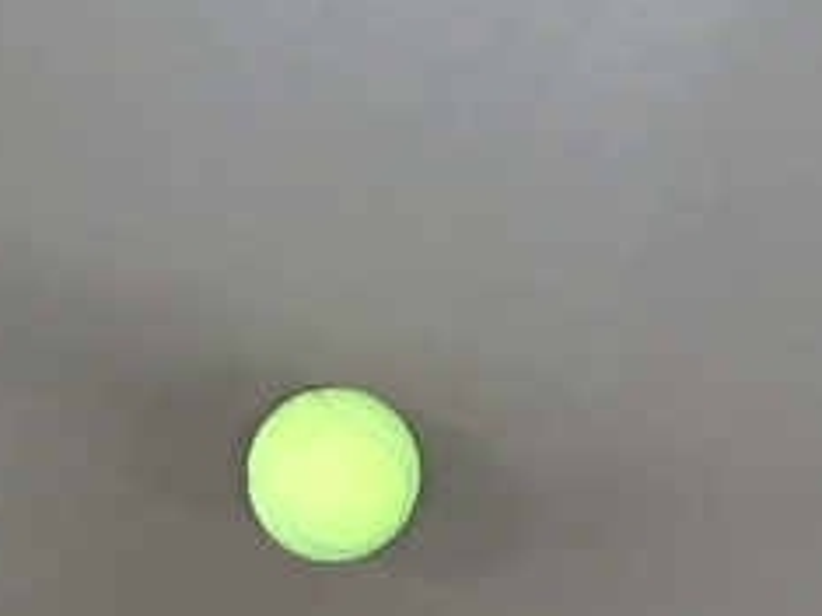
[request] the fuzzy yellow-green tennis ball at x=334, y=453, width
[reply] It's about 6.0 cm across.
